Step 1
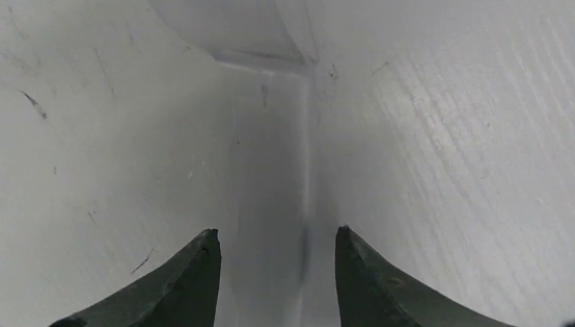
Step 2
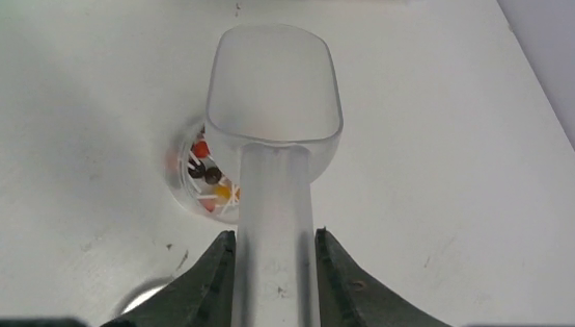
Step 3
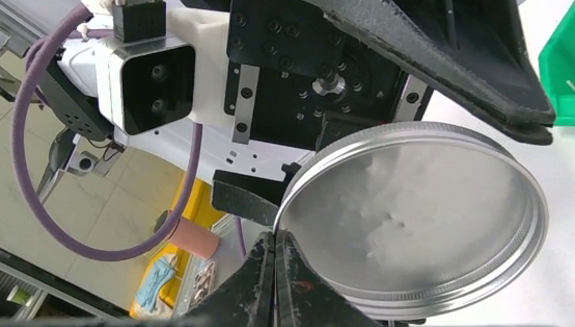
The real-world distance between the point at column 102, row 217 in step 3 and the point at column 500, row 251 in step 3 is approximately 3063mm.
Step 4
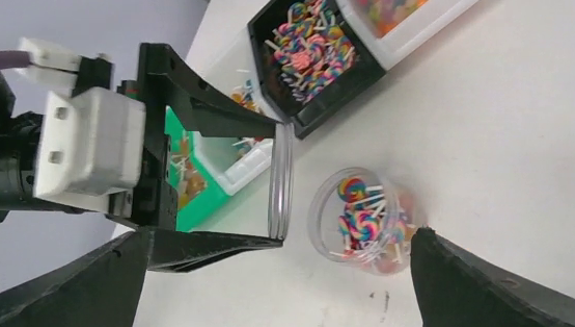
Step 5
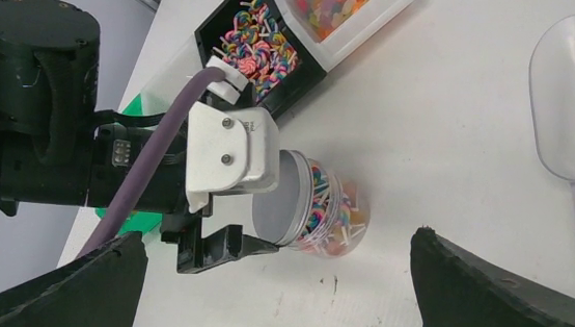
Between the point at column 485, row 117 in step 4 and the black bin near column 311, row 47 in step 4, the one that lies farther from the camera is the black bin near column 311, row 47 in step 4.
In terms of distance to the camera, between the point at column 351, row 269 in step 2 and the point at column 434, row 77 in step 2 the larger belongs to the point at column 434, row 77 in step 2.
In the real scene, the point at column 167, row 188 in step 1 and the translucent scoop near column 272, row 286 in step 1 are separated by 51mm, point to point.
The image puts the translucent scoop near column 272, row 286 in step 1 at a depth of 159mm.
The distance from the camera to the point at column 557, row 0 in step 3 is 578mm.
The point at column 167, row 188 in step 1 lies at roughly 158mm from the camera.
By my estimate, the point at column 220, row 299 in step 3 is 87mm from the camera.
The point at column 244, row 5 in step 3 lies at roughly 190mm from the camera.
